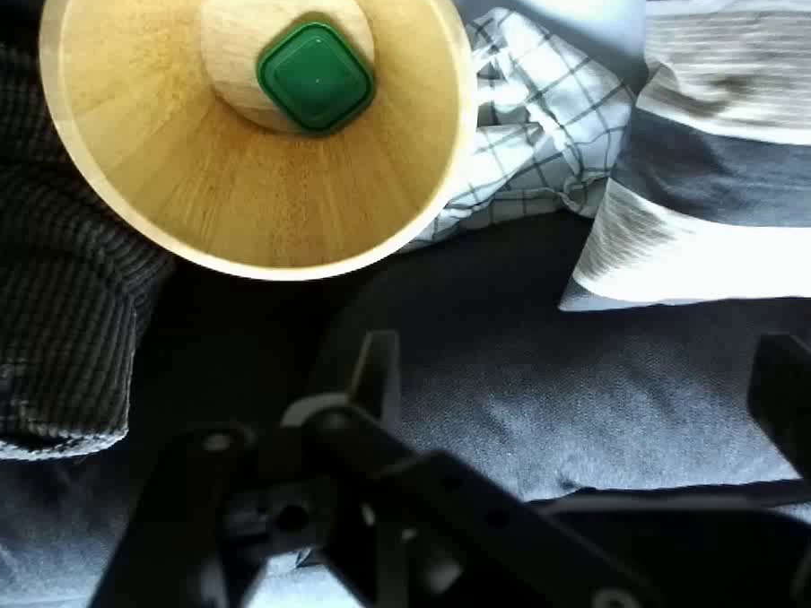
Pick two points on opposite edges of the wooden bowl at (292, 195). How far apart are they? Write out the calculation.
True span ≈ 30.9 cm
Opposite edges: (54, 121), (475, 121)
Apparent span = 475 − 54 = 421 px
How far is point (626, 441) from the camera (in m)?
0.645
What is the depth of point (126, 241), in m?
0.670
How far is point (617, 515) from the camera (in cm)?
9.3
